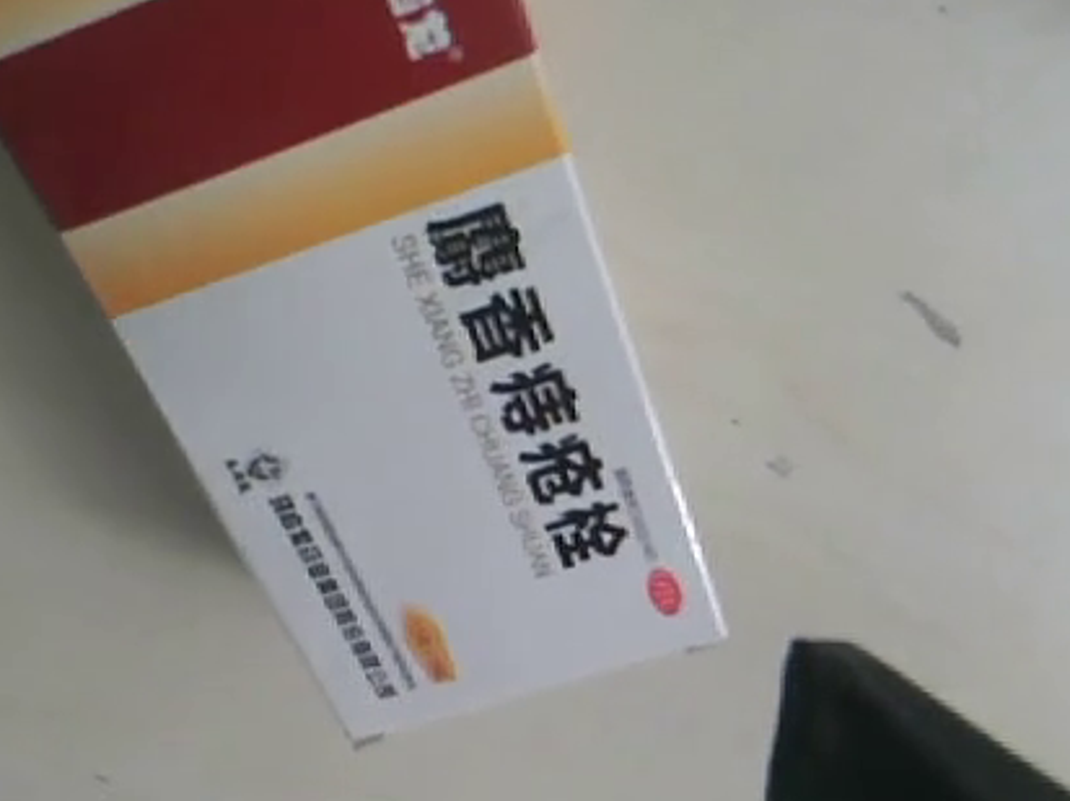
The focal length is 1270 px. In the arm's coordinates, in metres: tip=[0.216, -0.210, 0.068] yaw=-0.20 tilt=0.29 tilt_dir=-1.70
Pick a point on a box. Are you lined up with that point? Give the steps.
Box: at (247, 55)
Going straight down, the gripper lands at: (366, 410)
Error right in the picture ≈ -0.012 m
Error up in the picture ≈ 0.044 m
Picture right, in the arm's axes = (cos(yaw), sin(yaw)) = (cos(-0.20), sin(-0.20)) = (0.980, -0.199)
Picture up, in the arm's axes = (-sin(yaw), cos(yaw)) = (0.199, 0.980)
Move = error right · picture right + error up · picture up = -0.012 · (0.980, -0.199) + 0.044 · (0.199, 0.980) = (-0.003, 0.046) m
New position = tip + move = (0.216, -0.210) + (-0.003, 0.046) = (0.213, -0.164) m
Distance to move = √((-0.003)² + 0.046²) = 0.046 m
Lined up (within 0.02 m)? 0.046 ≥ 0.02, so no
